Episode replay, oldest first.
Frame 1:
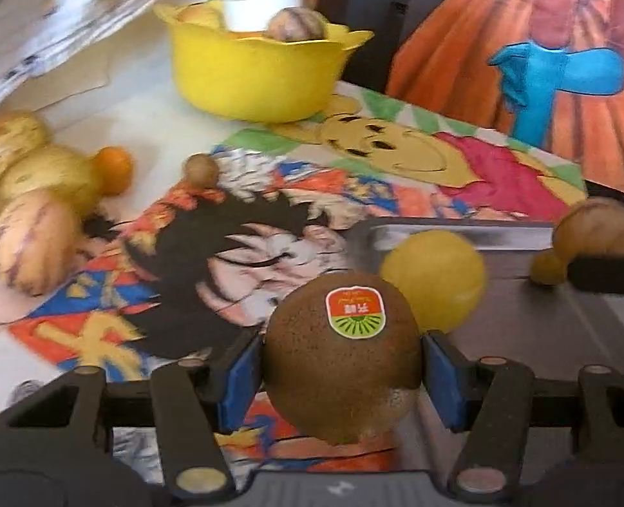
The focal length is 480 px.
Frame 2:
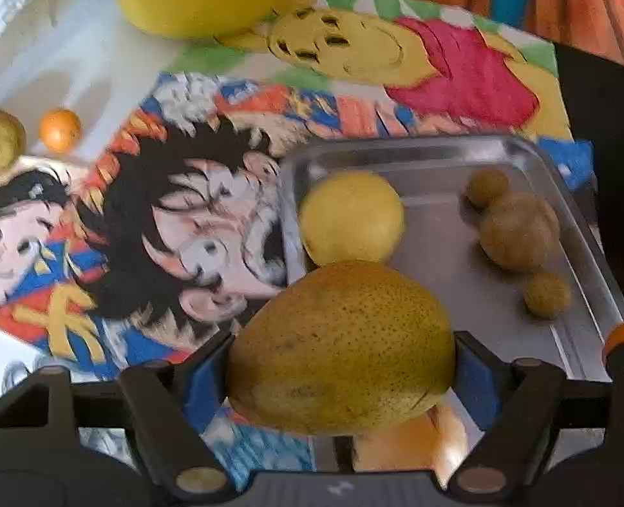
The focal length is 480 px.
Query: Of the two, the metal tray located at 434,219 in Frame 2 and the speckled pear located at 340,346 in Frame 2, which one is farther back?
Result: The metal tray.
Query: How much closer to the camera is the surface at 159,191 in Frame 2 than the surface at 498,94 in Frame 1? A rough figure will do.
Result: 45 cm.
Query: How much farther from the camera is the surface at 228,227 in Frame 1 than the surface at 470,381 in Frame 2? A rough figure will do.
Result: 20 cm.
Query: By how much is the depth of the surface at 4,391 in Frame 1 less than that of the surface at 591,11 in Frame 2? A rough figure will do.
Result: 49 cm.
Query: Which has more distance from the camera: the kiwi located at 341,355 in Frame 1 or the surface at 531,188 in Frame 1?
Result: The surface at 531,188 in Frame 1.
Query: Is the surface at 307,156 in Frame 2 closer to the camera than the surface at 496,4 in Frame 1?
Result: Yes.
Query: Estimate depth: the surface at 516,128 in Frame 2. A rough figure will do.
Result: Around 39 cm.
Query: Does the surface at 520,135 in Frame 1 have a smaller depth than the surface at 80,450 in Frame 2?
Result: No.
